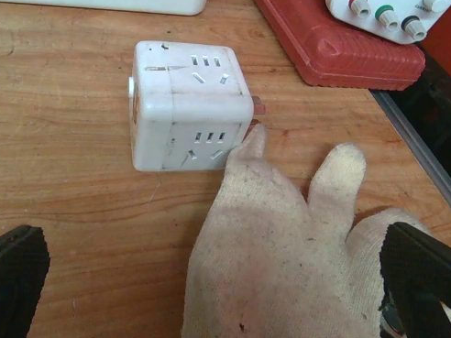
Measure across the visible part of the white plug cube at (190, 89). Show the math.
Actual span ~ 7.2 cm
Endpoints: (190, 43), (190, 170)
Apparent span = 170 - 43 = 127 px
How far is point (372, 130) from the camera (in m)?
0.279
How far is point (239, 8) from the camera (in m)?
0.365
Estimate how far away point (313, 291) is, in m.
0.165
